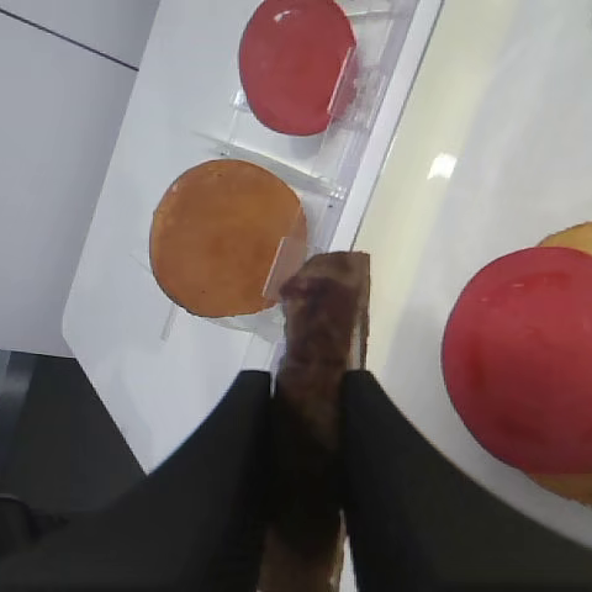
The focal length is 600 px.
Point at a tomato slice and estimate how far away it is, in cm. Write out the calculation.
Pixel: (558, 358)
Opposite edges: (556, 248), (556, 472)
Apparent size = 472 − 248 = 224 px
Real size ≈ 7.9 cm
Distance from the camera = focal length × real size ÷ apparent size = 600 × 7.9 ÷ 224 = 21.2 cm
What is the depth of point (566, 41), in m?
0.266
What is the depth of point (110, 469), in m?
0.600
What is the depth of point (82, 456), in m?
0.659
